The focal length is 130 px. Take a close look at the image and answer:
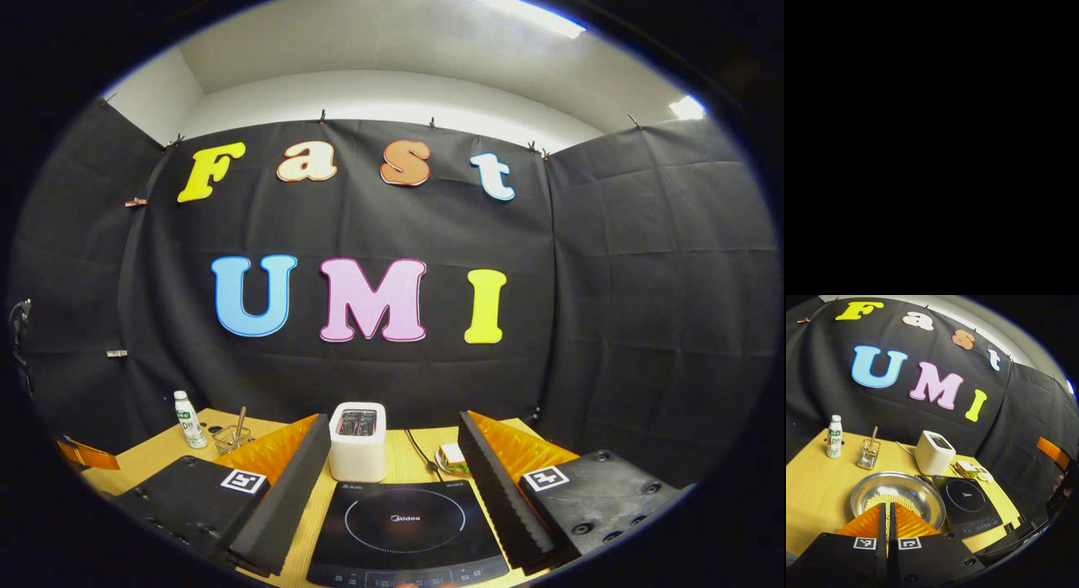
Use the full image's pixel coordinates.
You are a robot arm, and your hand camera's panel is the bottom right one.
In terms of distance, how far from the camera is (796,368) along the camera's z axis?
323mm

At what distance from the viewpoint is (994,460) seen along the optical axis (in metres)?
1.299

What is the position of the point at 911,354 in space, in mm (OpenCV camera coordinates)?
(-70, -622, 648)

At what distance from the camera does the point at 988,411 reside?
3.690 feet

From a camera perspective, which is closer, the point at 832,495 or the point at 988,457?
the point at 832,495

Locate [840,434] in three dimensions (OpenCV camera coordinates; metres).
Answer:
(-0.357, -0.031, 0.421)

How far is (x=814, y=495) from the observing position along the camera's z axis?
8.99 inches

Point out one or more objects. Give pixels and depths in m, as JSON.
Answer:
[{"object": "toaster", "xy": [934, 452], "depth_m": 0.570}, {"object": "table", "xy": [802, 494], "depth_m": 0.199}, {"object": "induction cooktop", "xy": [967, 502], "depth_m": 0.439}]

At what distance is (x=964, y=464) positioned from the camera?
30.45 inches

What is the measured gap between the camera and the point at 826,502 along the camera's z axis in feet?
0.770

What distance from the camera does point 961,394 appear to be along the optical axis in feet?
3.053

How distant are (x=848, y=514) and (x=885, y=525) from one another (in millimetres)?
284

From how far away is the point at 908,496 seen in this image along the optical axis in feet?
1.288

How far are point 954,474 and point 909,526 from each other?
639mm

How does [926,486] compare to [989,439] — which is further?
[989,439]

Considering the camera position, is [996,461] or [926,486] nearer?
[926,486]

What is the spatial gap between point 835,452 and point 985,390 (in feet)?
3.903

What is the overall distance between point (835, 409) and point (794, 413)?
30.4 centimetres
